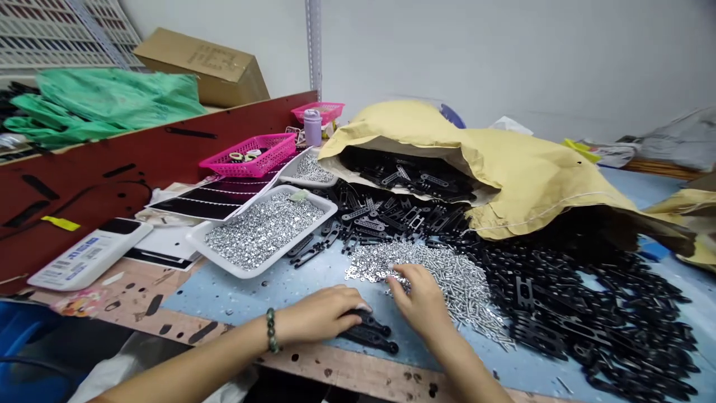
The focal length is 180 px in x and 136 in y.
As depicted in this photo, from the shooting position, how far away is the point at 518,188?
433 millimetres

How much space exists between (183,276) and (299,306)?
0.25 meters

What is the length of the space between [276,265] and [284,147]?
0.44 metres

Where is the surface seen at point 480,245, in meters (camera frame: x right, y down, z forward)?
(0.283, 0.130, 0.393)

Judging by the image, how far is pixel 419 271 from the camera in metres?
0.27

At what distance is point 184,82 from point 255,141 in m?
0.45

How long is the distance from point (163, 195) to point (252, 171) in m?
0.19

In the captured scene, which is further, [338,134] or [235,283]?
[338,134]

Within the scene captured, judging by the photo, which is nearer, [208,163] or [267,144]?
[208,163]

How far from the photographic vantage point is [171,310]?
0.892ft

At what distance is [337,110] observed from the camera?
0.86 metres

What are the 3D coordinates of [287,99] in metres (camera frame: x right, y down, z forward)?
(-0.270, -0.564, 0.730)

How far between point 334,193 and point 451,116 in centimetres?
116.6

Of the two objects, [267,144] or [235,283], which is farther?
[267,144]

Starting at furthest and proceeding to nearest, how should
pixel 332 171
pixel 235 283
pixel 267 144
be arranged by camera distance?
1. pixel 267 144
2. pixel 332 171
3. pixel 235 283

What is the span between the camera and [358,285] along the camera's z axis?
0.33m

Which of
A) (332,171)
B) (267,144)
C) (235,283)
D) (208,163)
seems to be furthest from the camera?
(267,144)

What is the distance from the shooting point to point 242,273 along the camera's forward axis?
0.902ft

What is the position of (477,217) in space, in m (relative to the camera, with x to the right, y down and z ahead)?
(0.303, 0.050, 0.428)

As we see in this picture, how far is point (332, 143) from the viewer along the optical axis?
0.43 m

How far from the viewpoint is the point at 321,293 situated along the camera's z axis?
262mm

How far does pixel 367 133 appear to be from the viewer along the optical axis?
44.7cm

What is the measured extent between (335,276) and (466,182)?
1.596 feet
